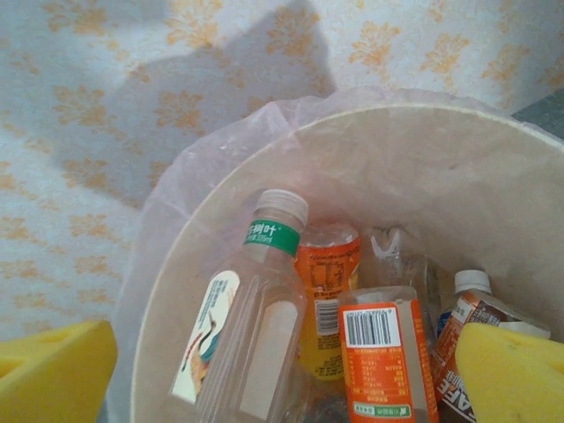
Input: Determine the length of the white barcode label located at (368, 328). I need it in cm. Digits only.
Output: 3.5
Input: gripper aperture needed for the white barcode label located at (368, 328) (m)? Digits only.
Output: 0.024
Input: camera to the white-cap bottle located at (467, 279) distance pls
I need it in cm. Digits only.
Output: 29.7
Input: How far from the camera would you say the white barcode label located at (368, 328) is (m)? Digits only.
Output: 0.227
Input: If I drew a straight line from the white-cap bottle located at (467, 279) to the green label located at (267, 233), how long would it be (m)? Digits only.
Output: 0.186
